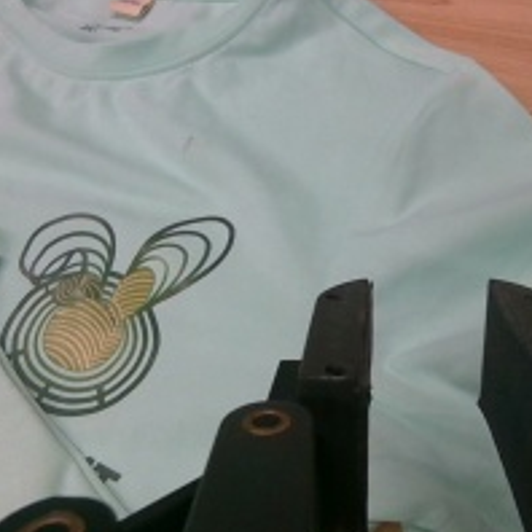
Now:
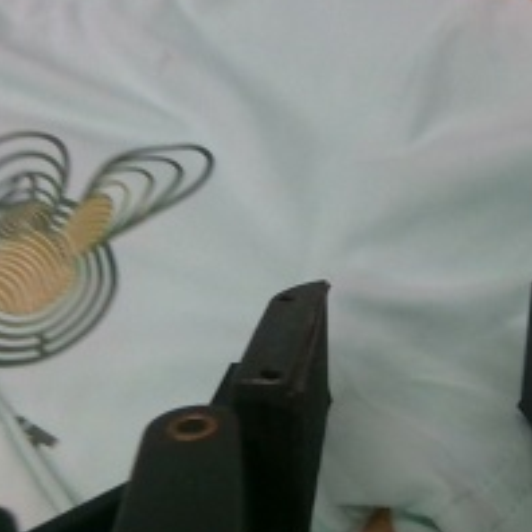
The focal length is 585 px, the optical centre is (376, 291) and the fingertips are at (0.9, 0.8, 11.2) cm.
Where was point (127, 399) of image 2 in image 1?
[174, 439]
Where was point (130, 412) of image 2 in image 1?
[178, 451]
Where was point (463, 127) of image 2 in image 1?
[442, 200]
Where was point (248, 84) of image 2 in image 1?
[261, 162]
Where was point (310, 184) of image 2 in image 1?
[317, 252]
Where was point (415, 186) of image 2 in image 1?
[403, 253]
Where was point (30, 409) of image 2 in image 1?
[97, 451]
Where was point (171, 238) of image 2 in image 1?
[204, 302]
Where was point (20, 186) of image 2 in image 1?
[72, 261]
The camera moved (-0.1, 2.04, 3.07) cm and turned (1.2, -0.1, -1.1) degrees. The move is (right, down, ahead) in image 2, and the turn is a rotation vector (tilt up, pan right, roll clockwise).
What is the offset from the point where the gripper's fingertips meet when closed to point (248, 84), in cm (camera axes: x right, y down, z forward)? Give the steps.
Match in image 1: (261, 162)
Lens distortion: small
Corrected for the turn = (261, 162) rotated by (-1.2, 0.1, 1.1) degrees = (265, 173)
Parallax in y = 173 - 84 = 89 px
Pixels from centre = 173 - 291 = -118 px
Depth = (focal length * move down - pixels from centre * move ahead) / parallax = (585 * 2.04 - (-118) * 3.07) / 89 = (1193.4 - (-362.26)) / 89 = 1555.66 / 89 = 17.5 cm
Right of the camera = (x - centre x) * depth / focal length = (248 - 376) * 17.5 / 585 = -3.8 cm
Down from the camera = (y - centre y) * depth / focal length = (84 - 291) * 17.5 / 585 = -6.2 cm
From the fingertips = (right, down, depth) - fingertips = (-3.8, -6.2, 17.5) - (0.9, 0.8, 11.2) = (-4.7, -7.0, 6.3) cm
Between the fingers? no
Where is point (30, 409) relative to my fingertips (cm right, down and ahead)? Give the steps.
Match in image 1: (97, 451)
Lens distortion: small
Corrected for the turn = (97, 451) rotated by (-1.2, 0.1, 1.1) degrees = (93, 459)
Parallax in x = 93 - 30 = 63 px
Pixels from centre = 93 - 376 = -283 px
Depth = (focal length * move right - pixels from centre * move ahead) / parallax = (585 * (-0.1) - (-283) * 3.07) / 63 = (-58.5 - (-868.81)) / 63 = 810.31 / 63 = 12.9 cm
Right of the camera = (x - centre x) * depth / focal length = (30 - 376) * 12.9 / 585 = -7.6 cm
Down from the camera = (y - centre y) * depth / focal length = (409 - 291) * 12.9 / 585 = 2.6 cm
From the fingertips = (right, down, depth) - fingertips = (-7.6, 2.6, 12.9) - (0.9, 0.8, 11.2) = (-8.5, 1.8, 1.7) cm
Between the fingers? no
